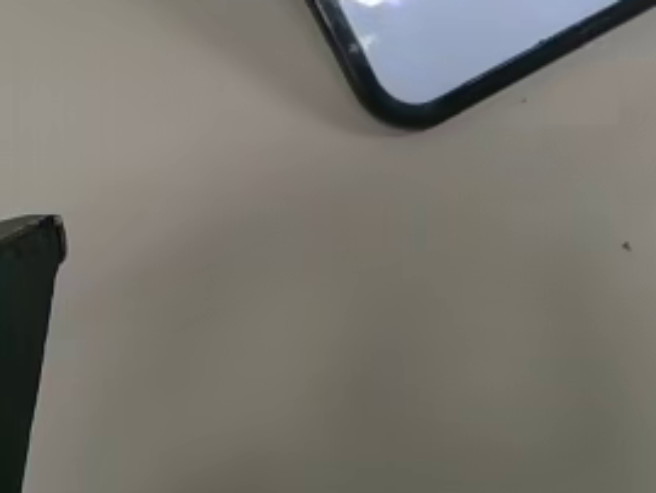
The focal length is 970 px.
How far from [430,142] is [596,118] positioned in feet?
0.114

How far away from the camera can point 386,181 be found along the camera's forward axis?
0.185m

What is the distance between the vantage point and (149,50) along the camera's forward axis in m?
0.201

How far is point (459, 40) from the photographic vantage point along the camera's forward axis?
0.194m

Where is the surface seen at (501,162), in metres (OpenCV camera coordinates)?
(0.034, -0.017, 0.189)

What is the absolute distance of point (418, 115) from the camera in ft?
0.624

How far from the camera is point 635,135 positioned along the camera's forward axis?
0.193 meters

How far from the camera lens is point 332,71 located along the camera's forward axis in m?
0.199

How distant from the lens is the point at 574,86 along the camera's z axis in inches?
7.85

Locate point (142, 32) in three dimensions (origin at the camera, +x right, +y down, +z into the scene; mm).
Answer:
(-40, -46, 203)

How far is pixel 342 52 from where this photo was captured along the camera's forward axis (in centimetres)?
18.8

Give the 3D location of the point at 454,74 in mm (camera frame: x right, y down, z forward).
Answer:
(26, -35, 193)

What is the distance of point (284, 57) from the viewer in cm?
20.1
